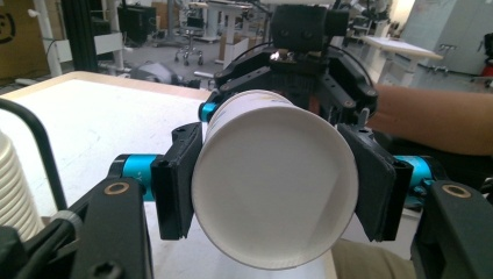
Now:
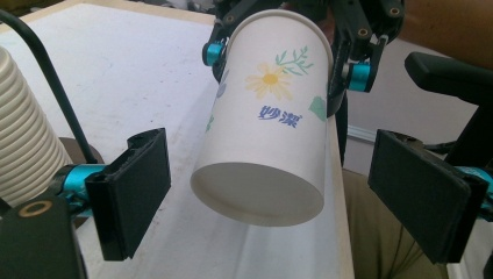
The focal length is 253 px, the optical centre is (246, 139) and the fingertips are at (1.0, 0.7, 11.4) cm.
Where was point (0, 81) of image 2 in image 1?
[0, 167]
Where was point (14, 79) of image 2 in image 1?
[11, 165]
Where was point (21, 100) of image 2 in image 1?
[14, 184]
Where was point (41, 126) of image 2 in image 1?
[27, 208]
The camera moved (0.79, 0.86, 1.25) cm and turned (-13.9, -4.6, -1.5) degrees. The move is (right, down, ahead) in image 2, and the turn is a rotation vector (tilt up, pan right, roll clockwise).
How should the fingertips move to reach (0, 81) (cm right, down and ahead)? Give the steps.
Same point in image 1: (0, 167)
Lens distortion: small
With the camera's turn undone = (0, 167) rotated by (13.9, 4.6, 1.5) degrees = (36, 100)
Disparity in x = 36 − 0 = 36 px
Pixels from centre = 36 − 246 = -210 px
Depth = (focal length × move right − pixels from centre × move ahead) / disparity = (253 × 0.79 − (-210) × 1.25) / 36 = (199.87 − (-262.5)) / 36 = 462.37 / 36 = 12.8 cm
Right of the camera = (x − centre x) × depth / focal length = (0 − 246) × 12.8 / 253 = -12.4 cm
Down from the camera = (y − centre y) × depth / focal length = (81 − 139) × 12.8 / 253 = -2.9 cm
From the fingertips = (right, down, depth) − fingertips = (-12.4, -2.9, 12.8) − (1.0, 0.7, 11.4) = (-13.4, -3.6, 1.4) cm
Would the fingertips close on that exact spot? no
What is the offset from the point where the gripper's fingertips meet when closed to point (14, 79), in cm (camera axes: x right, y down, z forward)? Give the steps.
Same point in image 1: (11, 165)
Lens distortion: small
With the camera's turn undone = (11, 165) rotated by (13.9, 4.6, 1.5) degrees = (45, 98)
Disparity in x = 45 − 14 = 31 px
Pixels from centre = 45 − 246 = -201 px
Depth = (focal length × move right − pixels from centre × move ahead) / disparity = (253 × 0.79 − (-201) × 1.25) / 31 = (199.87 − (-251.25)) / 31 = 451.12 / 31 = 14.6 cm
Right of the camera = (x − centre x) × depth / focal length = (14 − 246) × 14.6 / 253 = -13.4 cm
Down from the camera = (y − centre y) × depth / focal length = (79 − 139) × 14.6 / 253 = -3.5 cm
From the fingertips = (right, down, depth) − fingertips = (-13.4, -3.5, 14.6) − (1.0, 0.7, 11.4) = (-14.4, -4.2, 3.2) cm
Would the fingertips close on that exact spot? no
